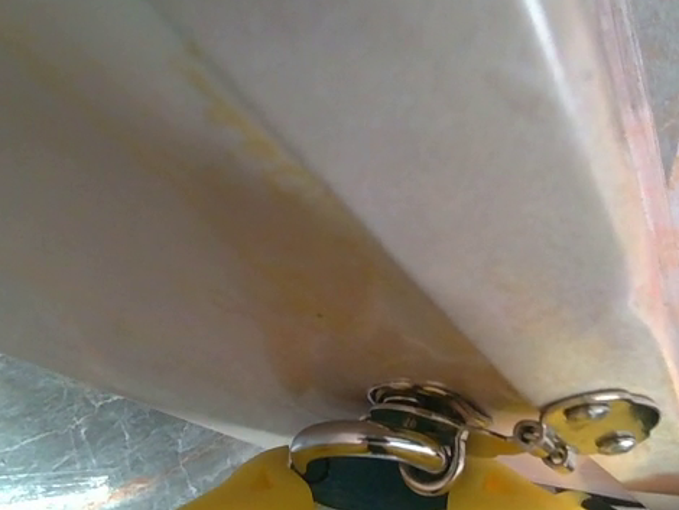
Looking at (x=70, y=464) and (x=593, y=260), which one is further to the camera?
(x=70, y=464)

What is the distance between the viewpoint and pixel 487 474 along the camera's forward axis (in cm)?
8.1

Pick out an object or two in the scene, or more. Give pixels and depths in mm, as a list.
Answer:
- silver shackle [382, 445]: 73 mm

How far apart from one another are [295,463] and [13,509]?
116mm

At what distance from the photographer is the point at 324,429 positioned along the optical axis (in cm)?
7.9

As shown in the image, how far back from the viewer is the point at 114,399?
17.1 centimetres

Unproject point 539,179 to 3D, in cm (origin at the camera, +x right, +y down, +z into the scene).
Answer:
(1.4, -0.5, 4.0)

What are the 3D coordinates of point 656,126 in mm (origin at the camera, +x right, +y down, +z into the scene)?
(292, -119, 509)

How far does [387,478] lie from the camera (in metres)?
0.081

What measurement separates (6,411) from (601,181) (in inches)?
6.25

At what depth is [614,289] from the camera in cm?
4.9

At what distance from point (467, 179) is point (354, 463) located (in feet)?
0.174

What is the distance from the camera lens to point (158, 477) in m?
0.186

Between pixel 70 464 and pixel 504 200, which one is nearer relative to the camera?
pixel 504 200

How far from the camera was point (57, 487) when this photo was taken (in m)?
0.162

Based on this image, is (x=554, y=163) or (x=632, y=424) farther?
(x=632, y=424)

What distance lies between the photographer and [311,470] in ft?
0.268
